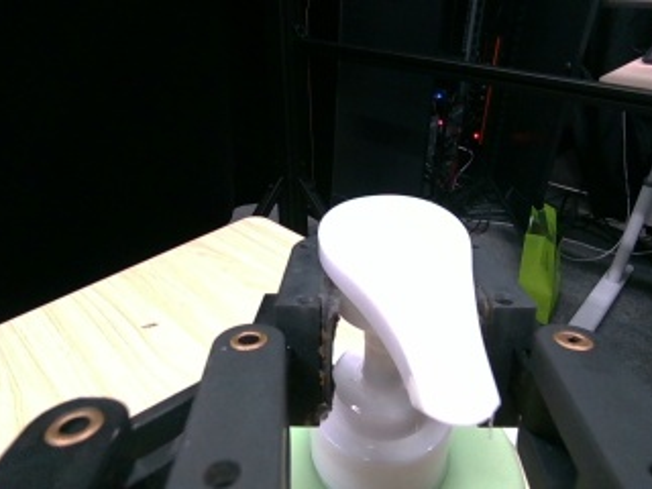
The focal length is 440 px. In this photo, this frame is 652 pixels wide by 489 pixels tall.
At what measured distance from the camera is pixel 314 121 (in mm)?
1569

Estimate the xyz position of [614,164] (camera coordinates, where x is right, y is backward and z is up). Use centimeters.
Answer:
(111.2, -164.2, 31.1)

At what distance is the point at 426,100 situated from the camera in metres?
1.457

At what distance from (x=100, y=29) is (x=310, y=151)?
28.92 inches

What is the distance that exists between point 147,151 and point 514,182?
50.93 inches

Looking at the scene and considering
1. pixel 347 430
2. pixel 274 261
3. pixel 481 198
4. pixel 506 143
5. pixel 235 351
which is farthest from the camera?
pixel 481 198

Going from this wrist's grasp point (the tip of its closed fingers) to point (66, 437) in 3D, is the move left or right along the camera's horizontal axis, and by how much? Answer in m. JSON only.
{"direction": "left", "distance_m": 0.047}

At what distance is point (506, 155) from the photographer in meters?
1.764

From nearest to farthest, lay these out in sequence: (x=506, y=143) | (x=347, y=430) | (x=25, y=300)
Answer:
1. (x=347, y=430)
2. (x=25, y=300)
3. (x=506, y=143)

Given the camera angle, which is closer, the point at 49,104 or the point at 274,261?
the point at 274,261

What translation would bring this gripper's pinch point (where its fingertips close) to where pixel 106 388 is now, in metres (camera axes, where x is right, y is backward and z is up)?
(-0.197, -0.266, -0.114)

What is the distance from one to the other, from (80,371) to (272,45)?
1189 mm

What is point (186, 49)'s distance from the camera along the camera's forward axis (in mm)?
1249

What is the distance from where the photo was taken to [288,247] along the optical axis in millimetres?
562

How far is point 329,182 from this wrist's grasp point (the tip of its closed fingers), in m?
1.589

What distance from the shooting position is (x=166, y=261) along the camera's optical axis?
21.25 inches

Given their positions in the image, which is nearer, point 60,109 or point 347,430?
point 347,430

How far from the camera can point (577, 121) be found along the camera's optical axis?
168.7cm

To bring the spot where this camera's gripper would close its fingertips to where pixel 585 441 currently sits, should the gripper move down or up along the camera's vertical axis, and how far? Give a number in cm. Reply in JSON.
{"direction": "down", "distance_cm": 1.8}

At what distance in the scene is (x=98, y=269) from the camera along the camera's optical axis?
4.264ft

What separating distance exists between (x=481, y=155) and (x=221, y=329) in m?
1.756

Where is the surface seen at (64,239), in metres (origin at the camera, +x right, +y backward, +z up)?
(-0.684, -1.189, 0.013)

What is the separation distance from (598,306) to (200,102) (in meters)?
1.389

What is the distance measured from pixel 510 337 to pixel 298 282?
41 millimetres

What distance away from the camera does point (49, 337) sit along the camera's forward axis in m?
0.432

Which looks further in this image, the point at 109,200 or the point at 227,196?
the point at 227,196

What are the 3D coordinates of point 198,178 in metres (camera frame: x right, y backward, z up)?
(-0.407, -1.445, 0.213)
